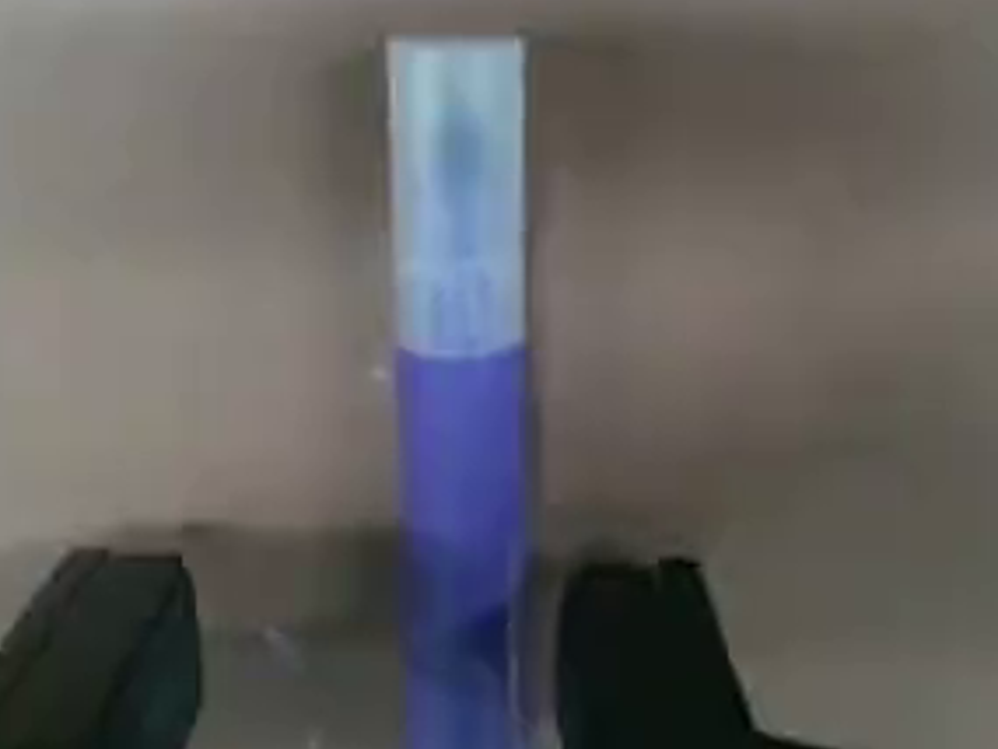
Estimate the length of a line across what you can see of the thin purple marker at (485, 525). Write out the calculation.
Physical size ≈ 1.5 cm
Opposite edges: (407, 527), (529, 525)
Size in pixels = √((529 - 407)² + (527 - 525)²) = 122 px
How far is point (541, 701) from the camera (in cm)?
17.3
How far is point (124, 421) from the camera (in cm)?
16.9
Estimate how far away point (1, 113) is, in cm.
16.2
